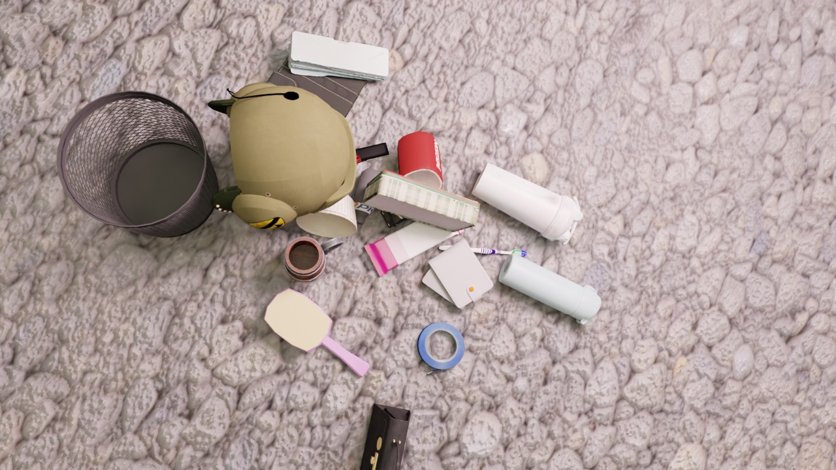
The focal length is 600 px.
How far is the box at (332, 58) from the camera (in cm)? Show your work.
Opposite edges: (289, 52), (389, 66)
Physical span across the line of sight: about 20.1 cm
Span in pixels = sqrt((389 - 289)^2 + (66 - 52)^2) = 101 px
Distance from the camera = focal length * physical span / span in pixels = 600 * 20.1 / 101 = 119.4 cm
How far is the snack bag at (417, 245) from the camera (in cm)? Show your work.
Opposite edges: (377, 272), (462, 230)
Physical span across the line of sight: about 19.2 cm
Span in pixels = sqrt((462 - 377)^2 + (272 - 230)^2) = 95 px
Distance from the camera = focal length * physical span / span in pixels = 600 * 19.2 / 95 = 121.3 cm
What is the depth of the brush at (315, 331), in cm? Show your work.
Opposite edges: (271, 301), (367, 372)
Physical span across the line of sight: about 22.8 cm
Span in pixels = sqrt((367 - 271)^2 + (372 - 301)^2) = 119 px
Distance from the camera = focal length * physical span / span in pixels = 600 * 22.8 / 119 = 115.0 cm
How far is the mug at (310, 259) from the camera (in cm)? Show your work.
Opposite edges: (288, 243), (343, 243)
Physical span across the line of sight: about 10.2 cm
Span in pixels = 343 - 288 = 55 px
Distance from the camera = focal length * physical span / span in pixels = 600 * 10.2 / 55 = 111.3 cm
